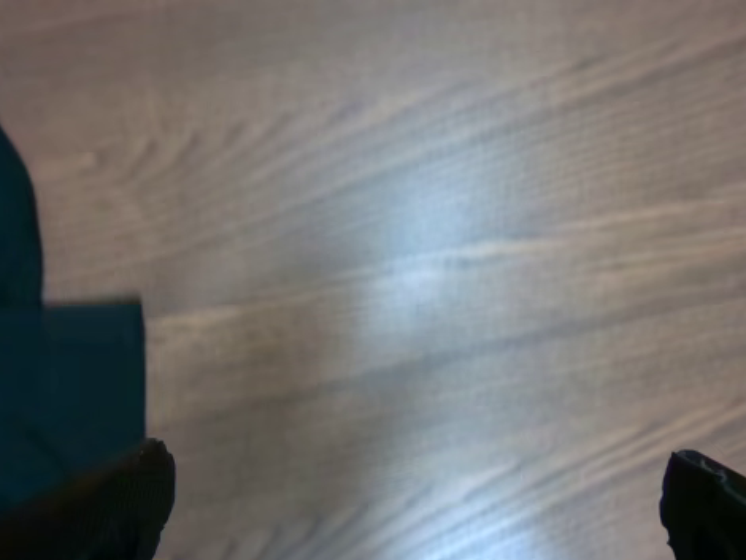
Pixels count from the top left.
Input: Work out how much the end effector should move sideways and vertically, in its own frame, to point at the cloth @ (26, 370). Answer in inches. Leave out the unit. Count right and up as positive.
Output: [-10.2, -4.9]
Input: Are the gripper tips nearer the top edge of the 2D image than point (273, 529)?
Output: yes
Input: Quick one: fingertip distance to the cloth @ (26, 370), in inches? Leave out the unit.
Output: 13.9
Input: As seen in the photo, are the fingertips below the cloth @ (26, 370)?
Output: yes
